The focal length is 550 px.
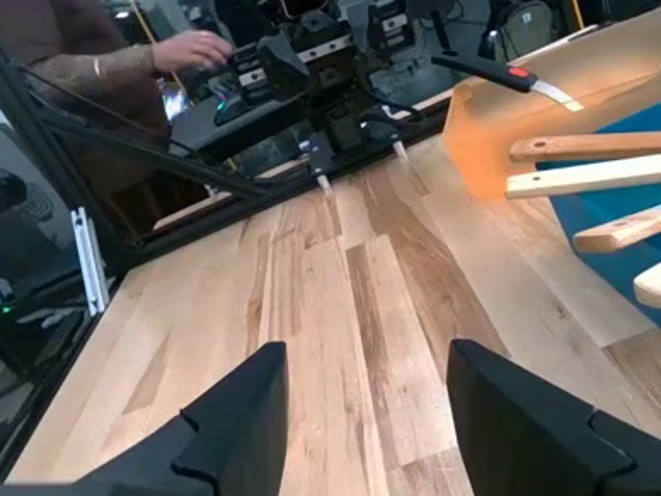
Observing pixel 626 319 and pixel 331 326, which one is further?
pixel 331 326

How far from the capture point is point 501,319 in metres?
0.36

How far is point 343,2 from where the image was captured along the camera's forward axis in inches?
21.47

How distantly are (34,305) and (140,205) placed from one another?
221 millimetres

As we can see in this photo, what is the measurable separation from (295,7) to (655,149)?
0.36 m

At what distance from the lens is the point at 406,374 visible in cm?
35.3

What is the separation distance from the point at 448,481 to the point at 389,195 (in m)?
0.40

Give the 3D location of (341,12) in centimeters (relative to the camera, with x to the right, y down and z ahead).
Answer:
(1.1, -23.2, 55.3)

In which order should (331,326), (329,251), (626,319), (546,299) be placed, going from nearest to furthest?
(626,319) → (546,299) → (331,326) → (329,251)

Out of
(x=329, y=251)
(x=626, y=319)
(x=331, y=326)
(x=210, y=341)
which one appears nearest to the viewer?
(x=626, y=319)

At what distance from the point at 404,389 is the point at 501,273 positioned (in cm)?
12.3

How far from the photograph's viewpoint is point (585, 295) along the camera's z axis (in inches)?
13.60

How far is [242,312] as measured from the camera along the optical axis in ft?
1.73

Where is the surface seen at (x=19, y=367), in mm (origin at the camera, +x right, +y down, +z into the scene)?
(-1697, 651, 2963)

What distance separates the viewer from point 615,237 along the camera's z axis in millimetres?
234

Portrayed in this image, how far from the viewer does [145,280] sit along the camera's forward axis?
731 mm

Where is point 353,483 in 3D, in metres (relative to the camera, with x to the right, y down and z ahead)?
(0.012, 0.127, 0.294)

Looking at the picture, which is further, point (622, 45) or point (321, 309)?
point (622, 45)

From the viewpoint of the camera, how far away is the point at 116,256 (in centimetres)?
79.1

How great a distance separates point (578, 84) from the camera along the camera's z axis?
1.858 ft

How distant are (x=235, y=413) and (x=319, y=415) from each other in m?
0.29

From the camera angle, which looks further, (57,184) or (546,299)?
(57,184)

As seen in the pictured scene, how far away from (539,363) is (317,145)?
54.2 cm
